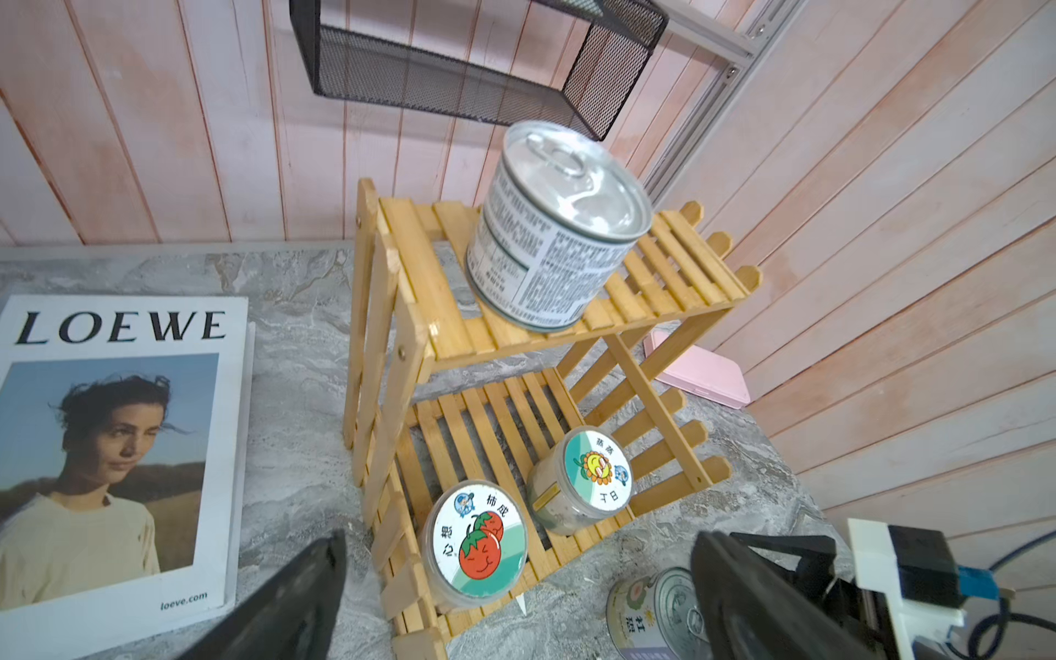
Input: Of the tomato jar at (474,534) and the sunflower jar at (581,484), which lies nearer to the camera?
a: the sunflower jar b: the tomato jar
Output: b
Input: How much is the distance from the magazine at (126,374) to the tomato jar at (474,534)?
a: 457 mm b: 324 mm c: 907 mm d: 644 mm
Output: b
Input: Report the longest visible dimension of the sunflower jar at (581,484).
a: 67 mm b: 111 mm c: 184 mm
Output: b
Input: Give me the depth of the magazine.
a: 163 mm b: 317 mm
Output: b
